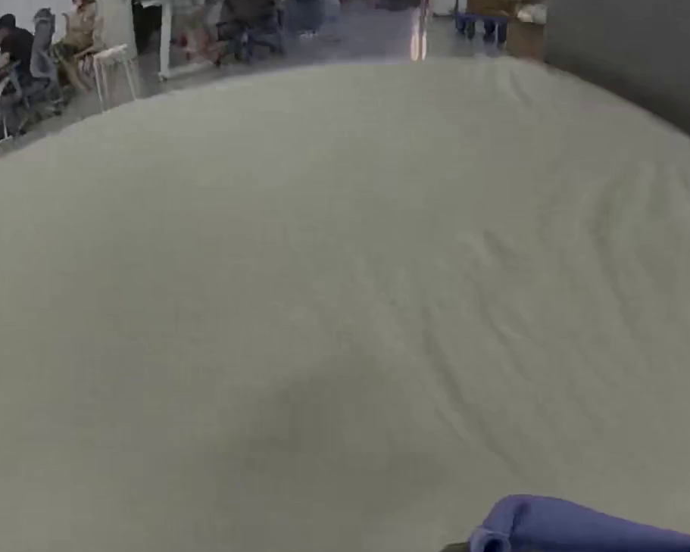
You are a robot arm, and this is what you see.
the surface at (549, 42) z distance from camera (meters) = 1.025
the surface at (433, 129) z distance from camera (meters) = 0.634
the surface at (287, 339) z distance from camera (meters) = 0.320
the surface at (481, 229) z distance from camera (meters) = 0.411
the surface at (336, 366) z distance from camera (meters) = 0.295
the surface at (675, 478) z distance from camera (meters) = 0.189
